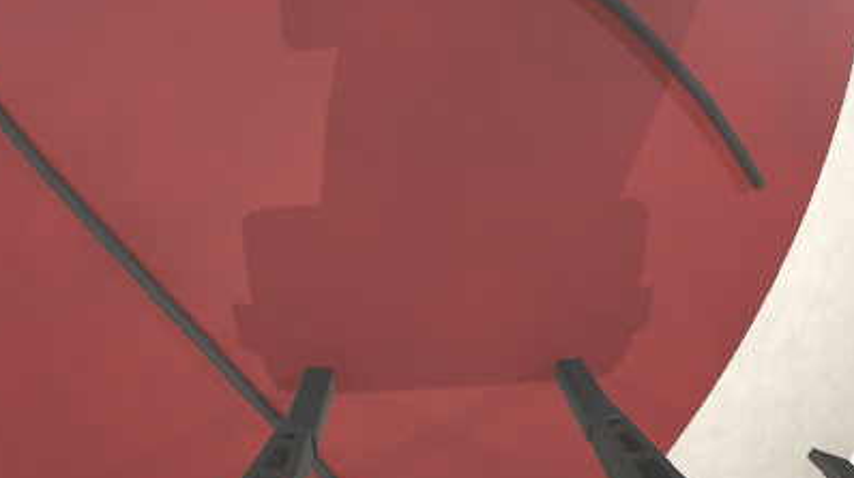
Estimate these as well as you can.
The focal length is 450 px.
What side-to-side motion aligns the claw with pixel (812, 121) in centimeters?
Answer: The left/right displacement of pixel (812, 121) relative to the tool tip is 15 cm right.
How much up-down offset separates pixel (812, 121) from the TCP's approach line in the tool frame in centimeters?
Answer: The vertical component of pixel (812, 121)'s offset from the gripper axis, in the wrist image, is 10 cm up.
